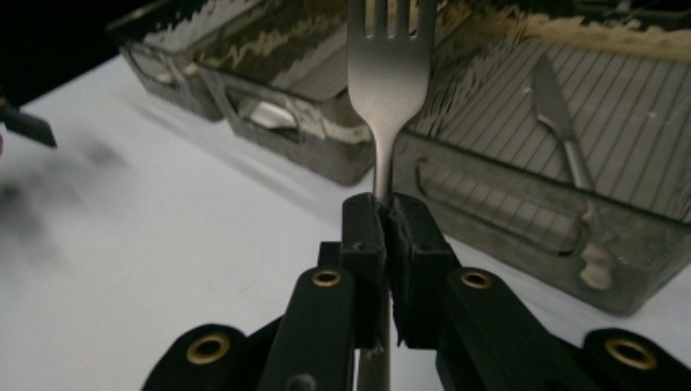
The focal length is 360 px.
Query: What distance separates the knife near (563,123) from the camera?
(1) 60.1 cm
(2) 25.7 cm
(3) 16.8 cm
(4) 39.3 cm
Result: (2) 25.7 cm
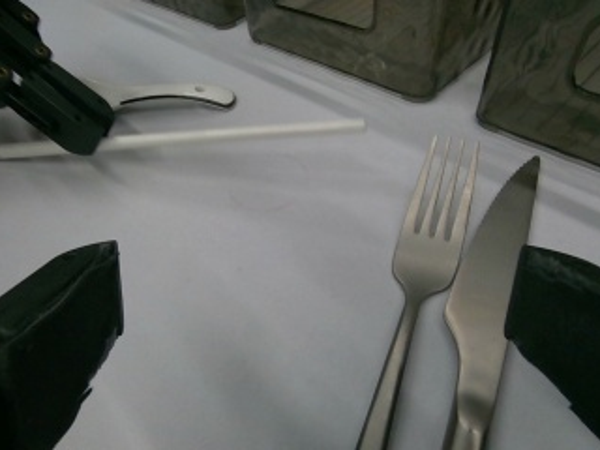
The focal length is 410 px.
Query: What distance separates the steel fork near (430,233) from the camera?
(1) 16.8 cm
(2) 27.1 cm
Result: (1) 16.8 cm
